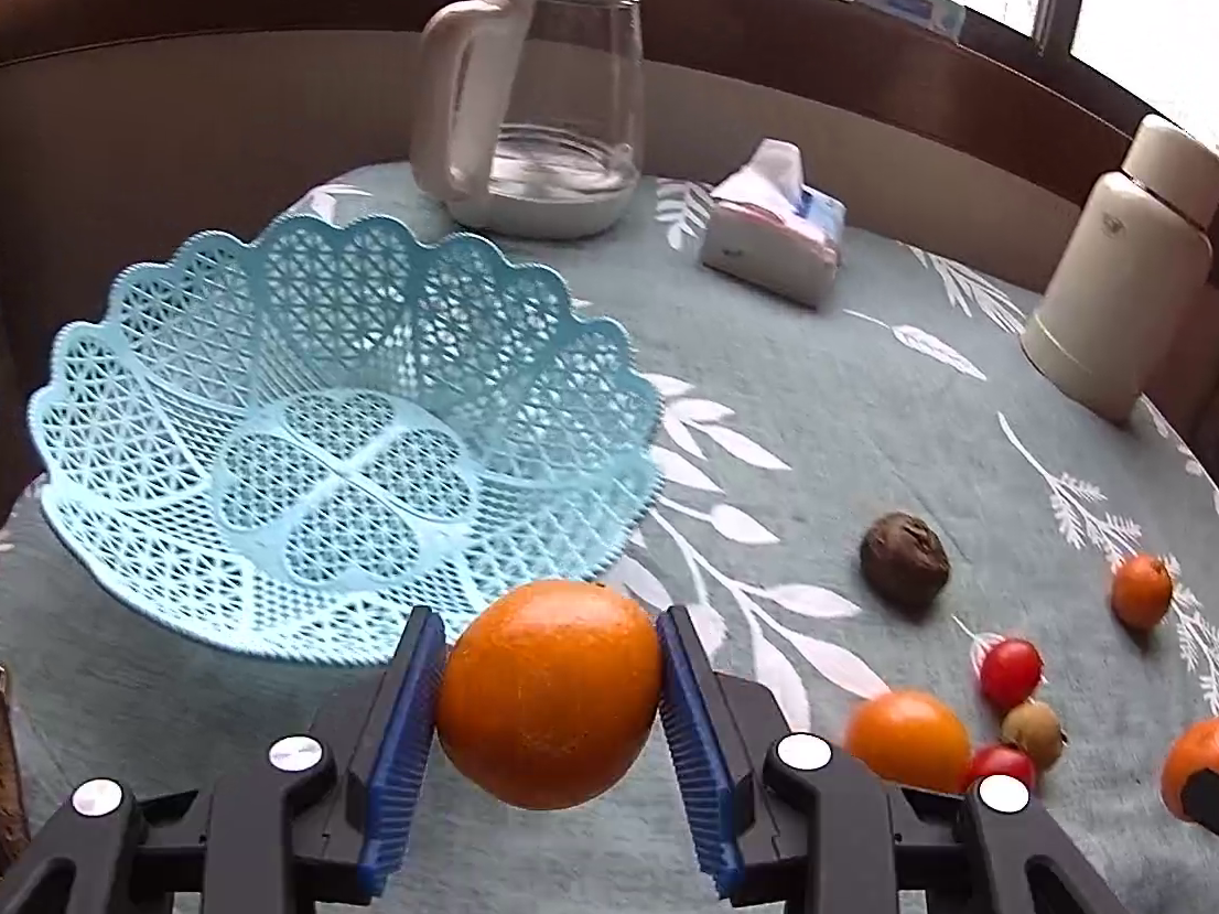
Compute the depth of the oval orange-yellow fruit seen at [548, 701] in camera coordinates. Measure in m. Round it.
Close to 0.10 m.

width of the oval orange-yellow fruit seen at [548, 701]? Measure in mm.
My estimate is 34 mm.

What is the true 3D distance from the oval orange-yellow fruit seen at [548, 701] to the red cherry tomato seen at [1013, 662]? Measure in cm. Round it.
The distance is about 21 cm.

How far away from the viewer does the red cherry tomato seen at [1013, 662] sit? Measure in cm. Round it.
Close to 21 cm.

